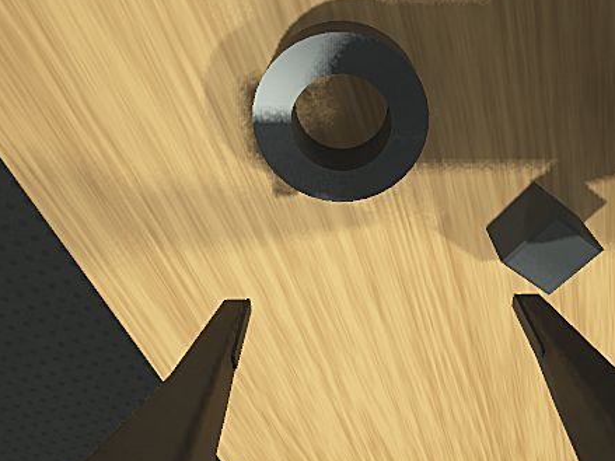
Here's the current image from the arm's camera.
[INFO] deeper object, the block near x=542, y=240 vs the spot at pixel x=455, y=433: the spot at pixel x=455, y=433
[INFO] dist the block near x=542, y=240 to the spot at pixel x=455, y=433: 14.5 centimeters
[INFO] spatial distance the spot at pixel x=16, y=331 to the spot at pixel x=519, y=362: 123.3 centimeters
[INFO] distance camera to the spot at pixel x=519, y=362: 23.4 centimeters
